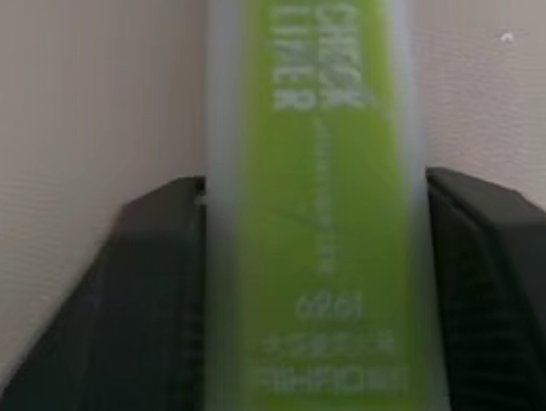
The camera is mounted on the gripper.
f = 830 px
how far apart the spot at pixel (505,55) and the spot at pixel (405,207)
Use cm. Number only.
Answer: 4.1
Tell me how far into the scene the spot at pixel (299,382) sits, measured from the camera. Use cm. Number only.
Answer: 8.2
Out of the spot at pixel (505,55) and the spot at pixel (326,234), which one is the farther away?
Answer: spot at pixel (505,55)
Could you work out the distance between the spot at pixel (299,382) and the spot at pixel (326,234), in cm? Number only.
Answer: 1.5
